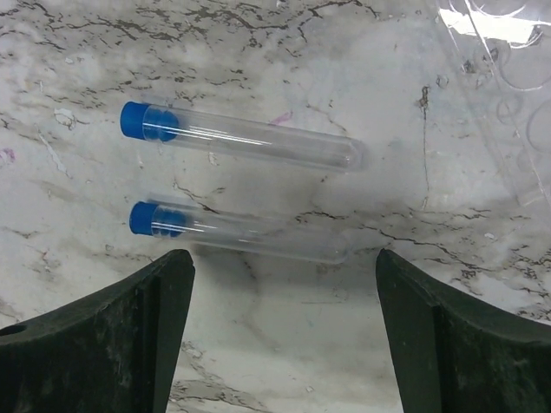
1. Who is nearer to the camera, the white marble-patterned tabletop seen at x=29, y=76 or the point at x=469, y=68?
the point at x=469, y=68
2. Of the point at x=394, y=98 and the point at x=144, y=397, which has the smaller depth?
the point at x=144, y=397
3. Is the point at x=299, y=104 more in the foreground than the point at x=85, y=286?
yes
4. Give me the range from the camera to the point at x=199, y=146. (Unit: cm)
14.2 cm
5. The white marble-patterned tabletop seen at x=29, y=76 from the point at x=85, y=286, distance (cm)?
9.3 cm
